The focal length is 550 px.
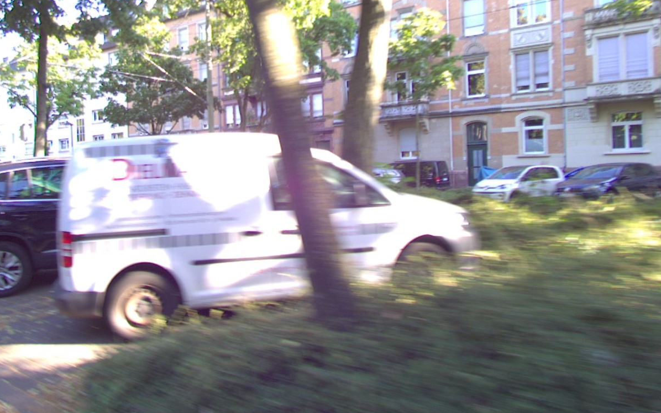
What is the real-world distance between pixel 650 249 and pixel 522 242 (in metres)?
1.57

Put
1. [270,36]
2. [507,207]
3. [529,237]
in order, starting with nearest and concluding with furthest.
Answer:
[270,36]
[529,237]
[507,207]

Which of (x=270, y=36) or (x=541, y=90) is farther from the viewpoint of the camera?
(x=541, y=90)

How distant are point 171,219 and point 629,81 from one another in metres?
30.6

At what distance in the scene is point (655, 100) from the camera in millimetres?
29290

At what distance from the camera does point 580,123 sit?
3206cm

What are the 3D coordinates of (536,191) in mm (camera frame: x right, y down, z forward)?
(3373, -260, 9563)

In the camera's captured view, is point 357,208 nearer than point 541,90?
Yes

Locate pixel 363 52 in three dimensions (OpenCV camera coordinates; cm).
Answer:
(52, -240, 881)

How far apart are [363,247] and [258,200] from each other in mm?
1088

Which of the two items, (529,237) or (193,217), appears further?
(529,237)

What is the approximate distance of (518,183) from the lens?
9.56 metres

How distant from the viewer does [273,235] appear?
4.96 metres

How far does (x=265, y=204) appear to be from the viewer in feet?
16.2

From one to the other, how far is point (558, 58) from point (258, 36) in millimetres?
33016

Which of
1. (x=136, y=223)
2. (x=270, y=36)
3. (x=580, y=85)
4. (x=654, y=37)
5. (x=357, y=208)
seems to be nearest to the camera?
(x=270, y=36)

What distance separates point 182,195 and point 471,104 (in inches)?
1289

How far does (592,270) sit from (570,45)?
30.6 meters

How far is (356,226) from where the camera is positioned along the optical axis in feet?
17.0

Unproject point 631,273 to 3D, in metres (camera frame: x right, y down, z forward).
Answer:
(2.28, 0.49, 4.52)

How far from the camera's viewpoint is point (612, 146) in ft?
103

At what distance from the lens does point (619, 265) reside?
466 cm

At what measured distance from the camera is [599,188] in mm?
17698
